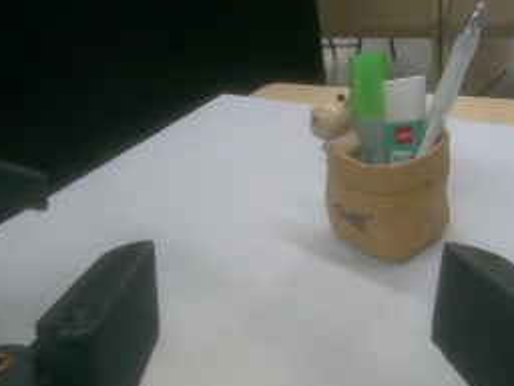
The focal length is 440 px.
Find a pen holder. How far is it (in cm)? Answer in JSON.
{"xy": [386, 200], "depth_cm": 26.3}
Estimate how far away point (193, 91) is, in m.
1.250
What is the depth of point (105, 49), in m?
1.065
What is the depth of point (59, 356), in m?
0.066
